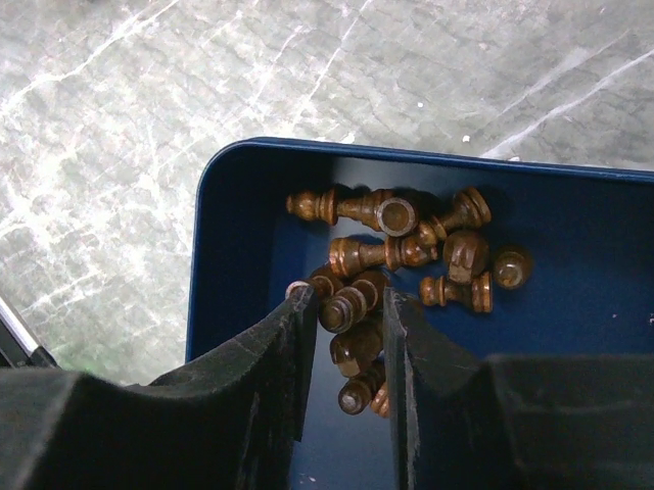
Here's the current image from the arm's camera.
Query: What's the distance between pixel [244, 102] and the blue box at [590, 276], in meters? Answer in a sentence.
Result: A straight line from pixel [244, 102] to the blue box at [590, 276] would be 0.163 m long.
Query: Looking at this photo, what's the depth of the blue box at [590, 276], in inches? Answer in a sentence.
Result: Measured from the camera, the blue box at [590, 276] is 6.0 in away.
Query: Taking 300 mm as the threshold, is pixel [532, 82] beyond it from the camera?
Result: Nope
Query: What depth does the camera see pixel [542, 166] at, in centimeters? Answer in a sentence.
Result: Relative to the camera, pixel [542, 166] sits at a depth of 10.7 cm.
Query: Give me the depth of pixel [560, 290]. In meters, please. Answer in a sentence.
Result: Relative to the camera, pixel [560, 290] sits at a depth of 0.158 m.
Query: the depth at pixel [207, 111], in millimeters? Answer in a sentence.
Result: Along the camera's viewing axis, pixel [207, 111] is 215 mm out.
